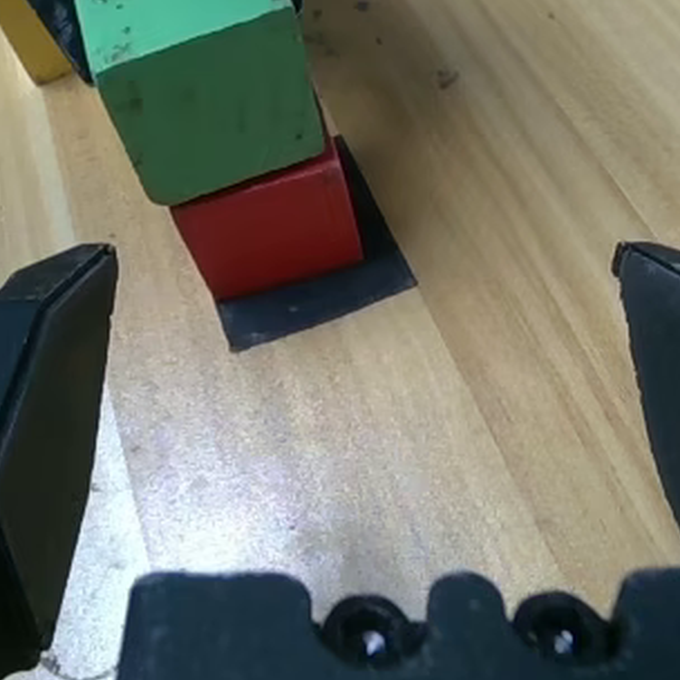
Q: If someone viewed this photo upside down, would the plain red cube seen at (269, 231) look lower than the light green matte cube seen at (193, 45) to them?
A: no
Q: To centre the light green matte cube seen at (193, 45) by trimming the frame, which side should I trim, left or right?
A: right
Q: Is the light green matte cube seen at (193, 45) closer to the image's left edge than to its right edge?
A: yes
